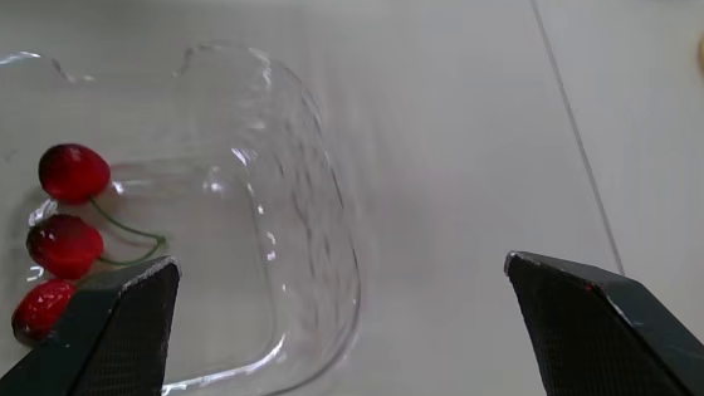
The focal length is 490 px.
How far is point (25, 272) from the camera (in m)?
0.231
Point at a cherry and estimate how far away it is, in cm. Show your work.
Position in the image: (43, 304)
Endpoints: (19, 341), (60, 279)
Size in pixels = sqrt((60 - 19)^2 + (341 - 279)^2) = 74 px
Physical size: about 3.1 cm
Depth = focal length * physical size / size in pixels = 490 * 3.1 / 74 = 20.5 cm
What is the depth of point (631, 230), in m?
0.307
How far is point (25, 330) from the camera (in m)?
0.210
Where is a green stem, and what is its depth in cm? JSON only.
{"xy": [160, 238], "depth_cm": 25.1}
